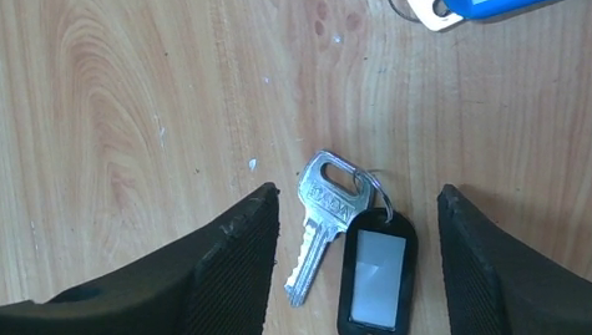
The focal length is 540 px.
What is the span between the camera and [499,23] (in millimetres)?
133

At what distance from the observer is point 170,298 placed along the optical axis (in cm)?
7.6

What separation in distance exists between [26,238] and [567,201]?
22.2cm

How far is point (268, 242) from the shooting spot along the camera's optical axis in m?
0.13

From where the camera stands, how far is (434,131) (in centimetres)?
14.7

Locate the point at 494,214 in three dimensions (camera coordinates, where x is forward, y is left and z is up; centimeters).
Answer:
(14.3, -5.5, -1.3)

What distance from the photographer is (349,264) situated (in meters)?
0.16

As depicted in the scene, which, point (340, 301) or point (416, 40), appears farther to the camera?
point (340, 301)

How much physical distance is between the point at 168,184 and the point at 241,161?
3.4 cm

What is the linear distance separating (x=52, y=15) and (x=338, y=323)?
0.16 meters

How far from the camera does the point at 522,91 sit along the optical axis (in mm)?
133

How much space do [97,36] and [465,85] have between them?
0.14m

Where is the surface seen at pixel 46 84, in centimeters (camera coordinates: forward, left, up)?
(23.0, 9.9, 3.4)

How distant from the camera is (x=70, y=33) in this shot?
0.715ft

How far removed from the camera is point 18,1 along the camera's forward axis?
23.1 cm

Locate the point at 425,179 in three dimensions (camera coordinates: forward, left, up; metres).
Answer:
(0.151, -0.037, -0.004)

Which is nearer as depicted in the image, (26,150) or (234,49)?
(234,49)

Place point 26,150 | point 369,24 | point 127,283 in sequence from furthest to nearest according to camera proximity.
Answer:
point 26,150
point 369,24
point 127,283

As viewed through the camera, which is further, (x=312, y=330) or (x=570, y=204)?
(x=312, y=330)

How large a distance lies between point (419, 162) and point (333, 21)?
0.161ft

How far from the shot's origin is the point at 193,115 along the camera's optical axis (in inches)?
7.58

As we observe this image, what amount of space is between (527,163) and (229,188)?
9.9cm

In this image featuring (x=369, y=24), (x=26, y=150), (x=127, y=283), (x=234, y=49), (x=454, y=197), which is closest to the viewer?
(x=127, y=283)
